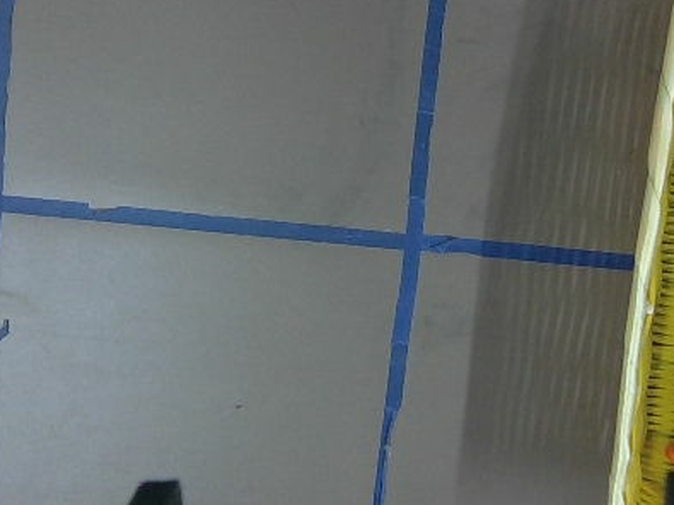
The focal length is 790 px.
point (456, 425) depth from viewpoint	485 mm
point (290, 316) depth from viewpoint	473 mm
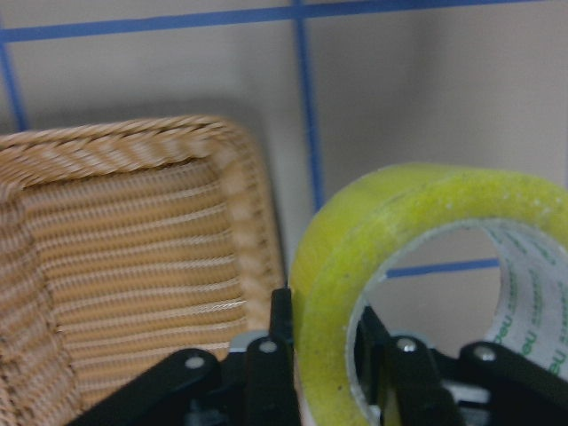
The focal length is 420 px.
point (231, 79) depth from viewpoint	357 mm
point (402, 215) depth from viewpoint	118 mm
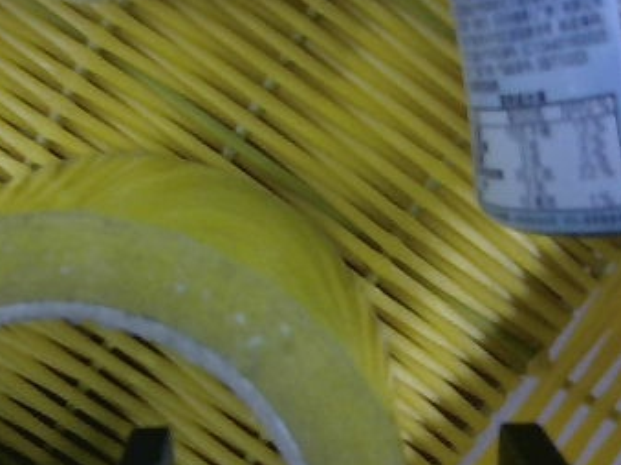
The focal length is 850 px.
point (167, 198) depth from viewpoint	143 mm
point (620, 114) depth from viewpoint	123 mm
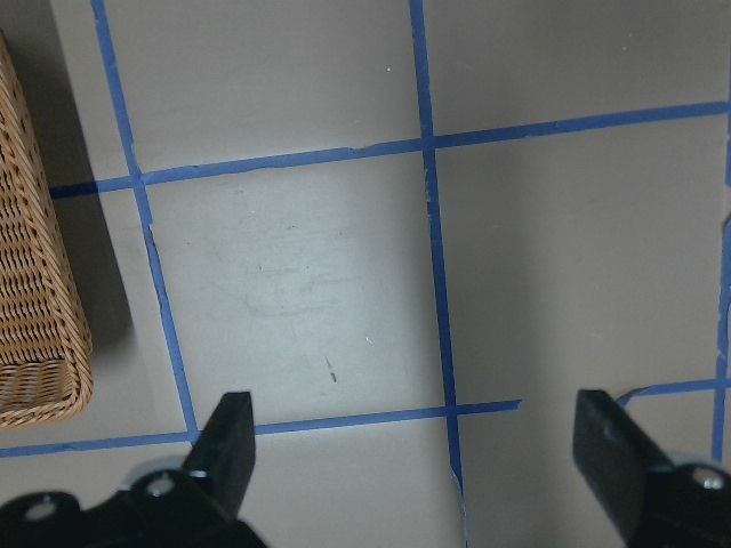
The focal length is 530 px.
point (697, 128) depth from viewpoint	419 mm
point (546, 418) depth from viewpoint	489 mm
